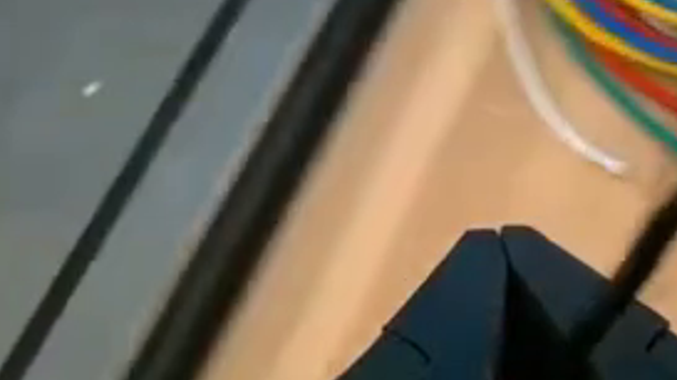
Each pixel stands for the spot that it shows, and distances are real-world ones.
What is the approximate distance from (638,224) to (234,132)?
1.402 metres

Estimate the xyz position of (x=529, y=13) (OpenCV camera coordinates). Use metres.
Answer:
(0.079, -0.073, 0.323)

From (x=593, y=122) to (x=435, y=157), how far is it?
0.064 metres

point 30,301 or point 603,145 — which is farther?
point 30,301

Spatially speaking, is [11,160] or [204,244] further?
[11,160]

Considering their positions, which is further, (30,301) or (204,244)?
(30,301)

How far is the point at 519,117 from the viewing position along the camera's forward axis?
0.305 meters

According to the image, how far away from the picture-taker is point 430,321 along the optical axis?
3.03 inches

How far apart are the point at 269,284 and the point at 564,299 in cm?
25.7

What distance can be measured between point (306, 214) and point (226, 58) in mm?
1451

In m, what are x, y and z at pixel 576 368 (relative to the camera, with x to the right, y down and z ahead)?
(0.021, 0.015, 0.068)

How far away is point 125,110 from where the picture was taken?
72.31 inches

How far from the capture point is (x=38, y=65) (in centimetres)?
209.7

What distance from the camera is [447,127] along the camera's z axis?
1.050 feet

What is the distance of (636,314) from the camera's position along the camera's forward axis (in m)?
0.076

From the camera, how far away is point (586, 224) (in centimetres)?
27.3

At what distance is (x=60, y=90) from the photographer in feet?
6.561
